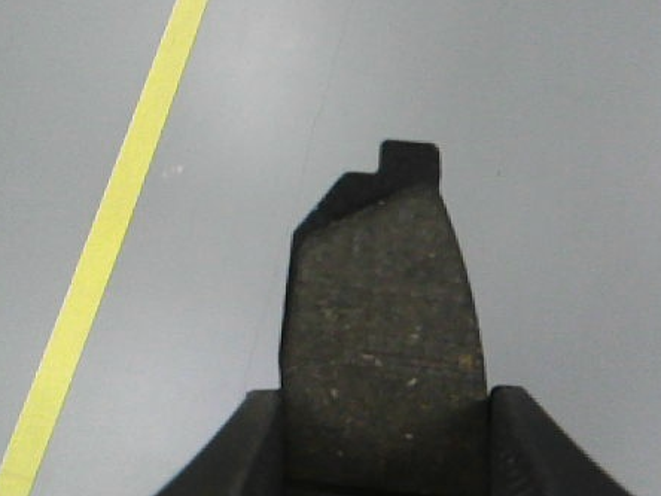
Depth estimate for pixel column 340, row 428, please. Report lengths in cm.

It's about 12.0 centimeters away.

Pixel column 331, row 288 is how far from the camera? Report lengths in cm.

Roughly 12.6 centimeters.

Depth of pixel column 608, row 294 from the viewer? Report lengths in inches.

About 41.5 inches.

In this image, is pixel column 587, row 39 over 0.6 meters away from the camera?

Yes

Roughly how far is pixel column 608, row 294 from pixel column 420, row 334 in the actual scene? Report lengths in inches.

The distance is about 39.8 inches.

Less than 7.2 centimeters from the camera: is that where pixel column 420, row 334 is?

No

